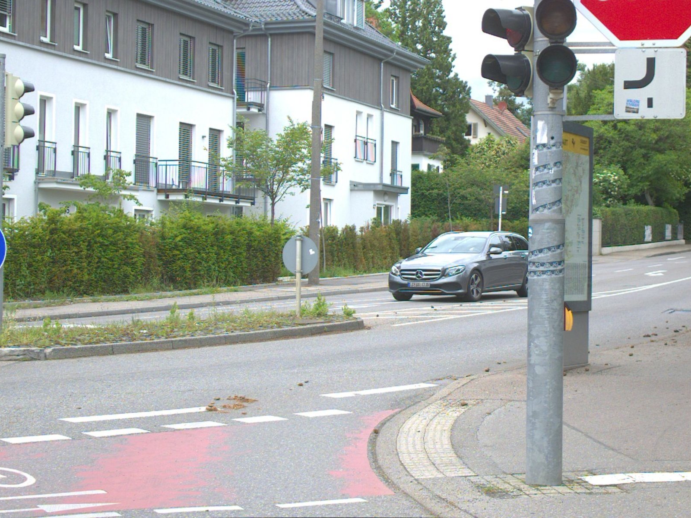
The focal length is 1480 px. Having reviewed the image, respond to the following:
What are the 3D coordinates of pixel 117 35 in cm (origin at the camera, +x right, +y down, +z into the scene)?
(-710, -693, 4601)

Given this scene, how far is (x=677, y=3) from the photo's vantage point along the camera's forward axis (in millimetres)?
8801

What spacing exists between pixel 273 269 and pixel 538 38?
101 ft

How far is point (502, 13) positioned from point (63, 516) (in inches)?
152

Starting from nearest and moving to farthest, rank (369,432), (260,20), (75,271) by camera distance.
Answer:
(369,432)
(75,271)
(260,20)

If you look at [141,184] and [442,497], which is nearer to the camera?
[442,497]

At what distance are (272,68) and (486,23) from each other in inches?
2024

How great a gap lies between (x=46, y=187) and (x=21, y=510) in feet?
115

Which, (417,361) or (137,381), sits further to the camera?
(417,361)

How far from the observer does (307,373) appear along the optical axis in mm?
15971

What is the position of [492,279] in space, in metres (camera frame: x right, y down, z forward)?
(3.08, 0.43, 31.04)

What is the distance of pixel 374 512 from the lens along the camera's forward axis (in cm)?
833

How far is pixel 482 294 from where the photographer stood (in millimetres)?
30800

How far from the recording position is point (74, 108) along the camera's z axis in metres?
43.5

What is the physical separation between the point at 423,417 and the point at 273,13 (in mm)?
48664

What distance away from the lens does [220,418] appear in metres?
12.1

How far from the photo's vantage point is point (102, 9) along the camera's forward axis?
4500 centimetres

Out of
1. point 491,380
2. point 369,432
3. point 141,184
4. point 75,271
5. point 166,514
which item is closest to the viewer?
point 166,514

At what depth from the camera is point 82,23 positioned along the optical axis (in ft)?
144

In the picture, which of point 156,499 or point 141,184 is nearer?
point 156,499

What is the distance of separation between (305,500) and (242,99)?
4557 centimetres

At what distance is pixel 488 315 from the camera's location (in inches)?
1024

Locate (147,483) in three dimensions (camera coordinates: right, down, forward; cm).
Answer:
(-123, 139, 917)
